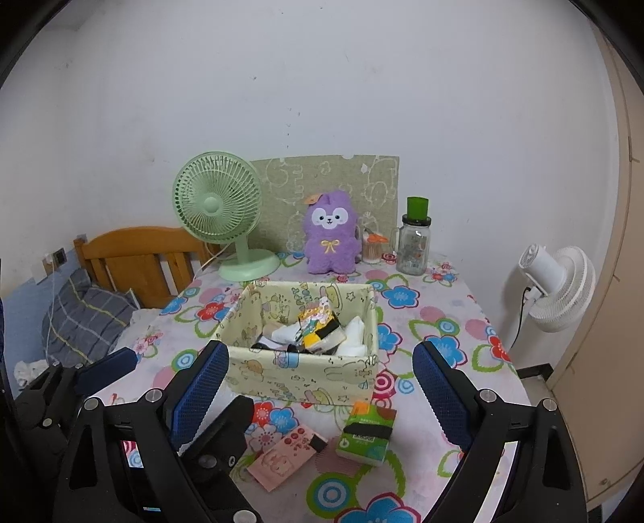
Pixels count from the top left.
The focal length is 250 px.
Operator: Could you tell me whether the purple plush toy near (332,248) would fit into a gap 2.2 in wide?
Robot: no
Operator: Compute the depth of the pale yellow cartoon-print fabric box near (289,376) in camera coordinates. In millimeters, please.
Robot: About 264 mm.
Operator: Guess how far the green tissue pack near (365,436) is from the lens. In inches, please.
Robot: That's 8.9 in.
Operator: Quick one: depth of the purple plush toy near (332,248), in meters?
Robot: Around 0.591 m.
